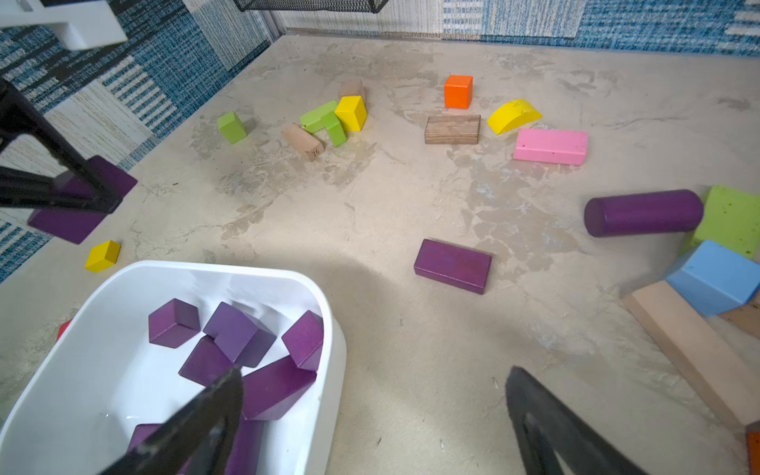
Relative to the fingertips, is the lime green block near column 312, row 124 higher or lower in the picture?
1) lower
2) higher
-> 2
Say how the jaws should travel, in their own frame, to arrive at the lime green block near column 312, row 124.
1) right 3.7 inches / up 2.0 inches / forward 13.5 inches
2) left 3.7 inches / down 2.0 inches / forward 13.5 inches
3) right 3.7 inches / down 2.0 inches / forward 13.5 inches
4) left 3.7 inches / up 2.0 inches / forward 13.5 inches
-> 4
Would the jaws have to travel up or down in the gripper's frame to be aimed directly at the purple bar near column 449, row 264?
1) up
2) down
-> 2
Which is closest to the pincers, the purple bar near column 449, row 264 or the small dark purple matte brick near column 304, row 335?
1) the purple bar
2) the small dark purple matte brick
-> 2
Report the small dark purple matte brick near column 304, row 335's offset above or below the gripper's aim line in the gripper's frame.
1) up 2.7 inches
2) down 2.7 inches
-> 2
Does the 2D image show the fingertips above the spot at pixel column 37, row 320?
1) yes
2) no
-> 2
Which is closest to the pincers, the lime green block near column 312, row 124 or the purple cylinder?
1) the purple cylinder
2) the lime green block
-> 1
